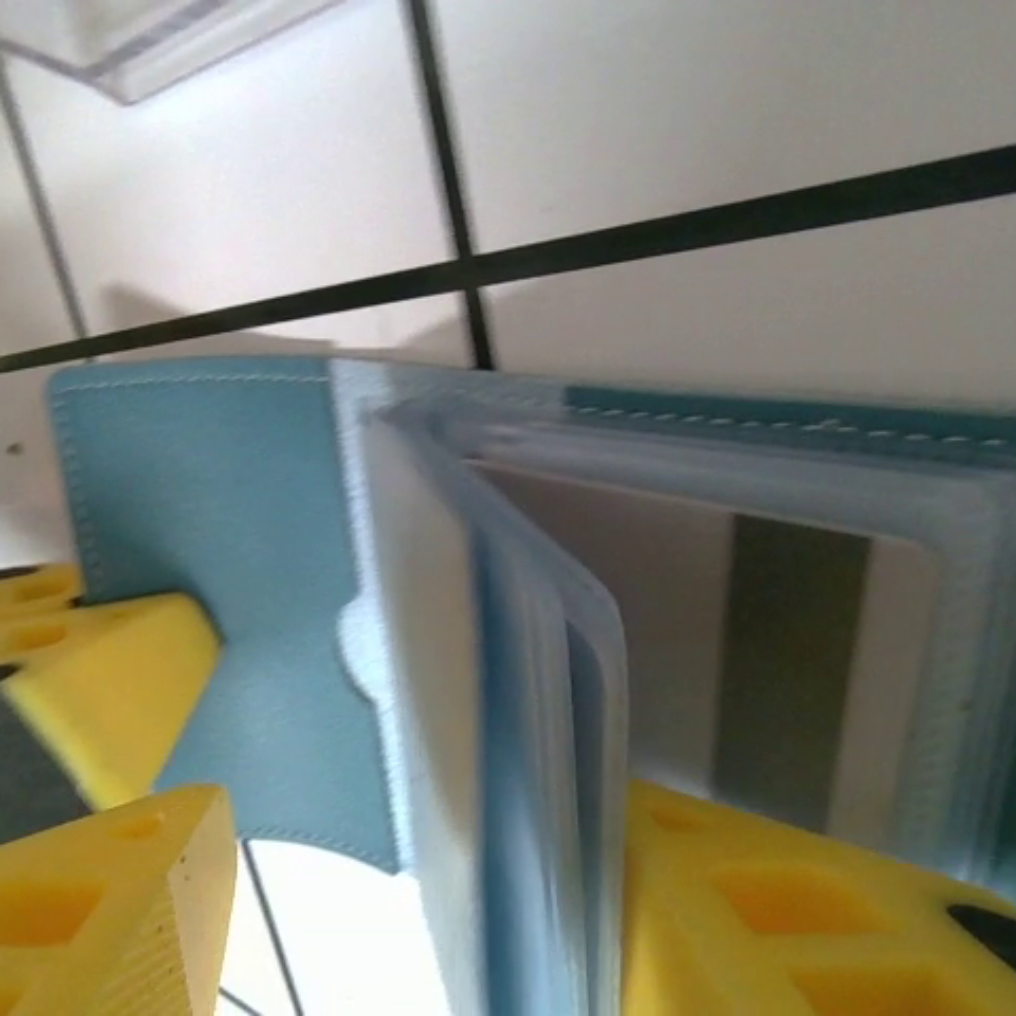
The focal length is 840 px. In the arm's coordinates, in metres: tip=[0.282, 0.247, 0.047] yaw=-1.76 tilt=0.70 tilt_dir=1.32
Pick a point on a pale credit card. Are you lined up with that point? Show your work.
Pale credit card: pixel (663, 614)
Spot straight below the gripper: (577, 668)
Error right in the image: about 0.015 m
Error up in the image: about 0.020 m
Image right, in the arm's axes = (cos(yaw), sin(yaw)) = (cos(-1.76), sin(-1.76)) = (-0.188, -0.982)
Image up, in the arm's axes = (-sin(yaw), cos(yaw)) = (0.982, -0.188)
Move = error right * image right + error up * image up = 0.015 * (-0.188, -0.982) + 0.020 * (0.982, -0.188) = (0.017, -0.018) m
Goal = tip + move = (0.282, 0.247) + (0.017, -0.018) = (0.299, 0.229) m
Distance to move = sqrt(0.017^2 + (-0.018)^2) = 0.025 m
Lined up (within 0.02 m)? 0.025 >= 0.02, so no
